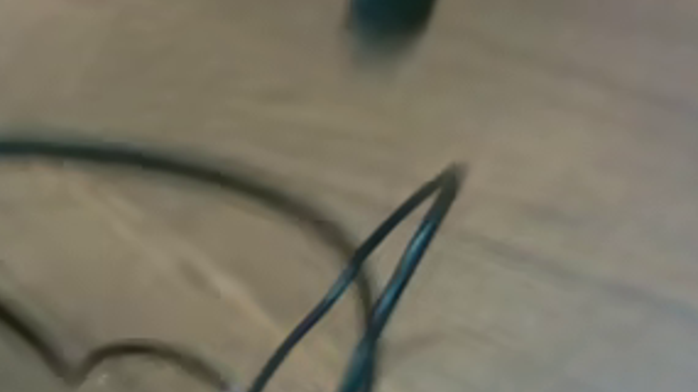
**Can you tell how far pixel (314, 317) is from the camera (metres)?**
0.393 metres.

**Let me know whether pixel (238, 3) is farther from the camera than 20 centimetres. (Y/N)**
Y.

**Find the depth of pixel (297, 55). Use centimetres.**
53.0 centimetres.

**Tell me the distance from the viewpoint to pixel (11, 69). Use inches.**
23.2 inches.

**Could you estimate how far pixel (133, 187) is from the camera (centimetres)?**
47.8 centimetres.

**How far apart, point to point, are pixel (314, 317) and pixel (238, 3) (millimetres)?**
281 millimetres.

